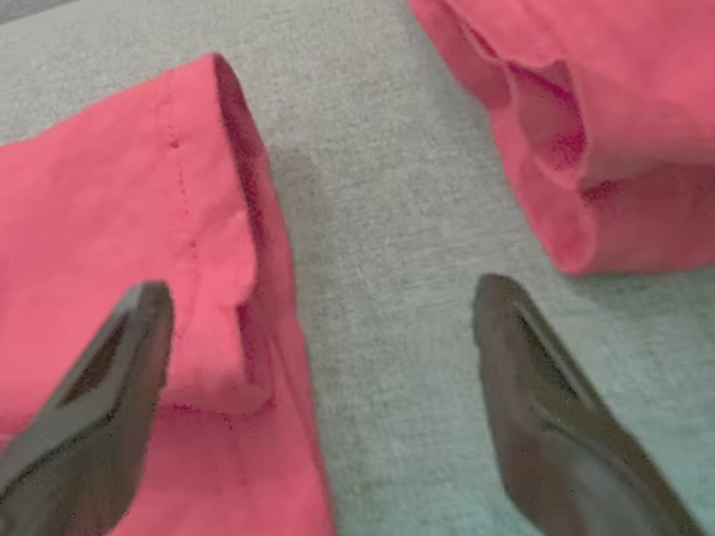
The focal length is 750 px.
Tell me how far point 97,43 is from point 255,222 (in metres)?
0.15

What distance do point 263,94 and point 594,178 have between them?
0.362ft

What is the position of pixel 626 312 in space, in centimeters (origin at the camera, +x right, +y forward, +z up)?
(4.9, 13.9, -0.8)

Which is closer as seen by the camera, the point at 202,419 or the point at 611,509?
the point at 611,509

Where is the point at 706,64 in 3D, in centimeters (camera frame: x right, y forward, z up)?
(6.1, 13.3, 3.6)

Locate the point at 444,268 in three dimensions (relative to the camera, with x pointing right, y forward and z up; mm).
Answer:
(17, 153, 0)

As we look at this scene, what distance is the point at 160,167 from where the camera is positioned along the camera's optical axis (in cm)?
15.5

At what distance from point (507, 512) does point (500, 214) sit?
2.53 inches

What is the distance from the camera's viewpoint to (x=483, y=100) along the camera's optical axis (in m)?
0.17

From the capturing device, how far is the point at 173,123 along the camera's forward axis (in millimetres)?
159

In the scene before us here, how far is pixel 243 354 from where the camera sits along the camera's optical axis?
12.7 centimetres

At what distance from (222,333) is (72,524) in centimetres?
5.6

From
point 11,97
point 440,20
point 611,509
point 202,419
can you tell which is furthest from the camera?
point 11,97

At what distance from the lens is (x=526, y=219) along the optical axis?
158 millimetres

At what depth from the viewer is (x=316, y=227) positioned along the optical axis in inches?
6.57

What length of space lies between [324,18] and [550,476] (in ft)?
0.62

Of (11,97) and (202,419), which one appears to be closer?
(202,419)

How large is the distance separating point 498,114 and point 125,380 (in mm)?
112

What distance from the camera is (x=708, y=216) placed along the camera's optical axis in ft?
0.44

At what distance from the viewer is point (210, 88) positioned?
160mm

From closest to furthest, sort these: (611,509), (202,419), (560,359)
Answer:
1. (611,509)
2. (560,359)
3. (202,419)

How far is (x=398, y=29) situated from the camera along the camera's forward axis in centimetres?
22.1

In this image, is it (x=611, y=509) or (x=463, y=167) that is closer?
(x=611, y=509)
